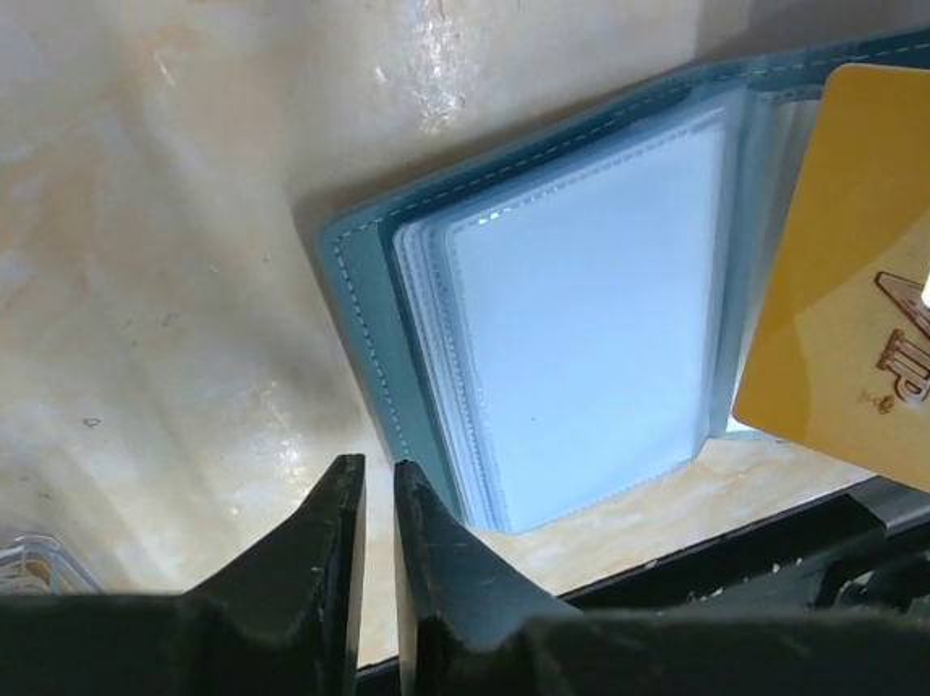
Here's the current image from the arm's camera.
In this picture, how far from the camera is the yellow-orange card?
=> 12.0 centimeters
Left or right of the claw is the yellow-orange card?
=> right
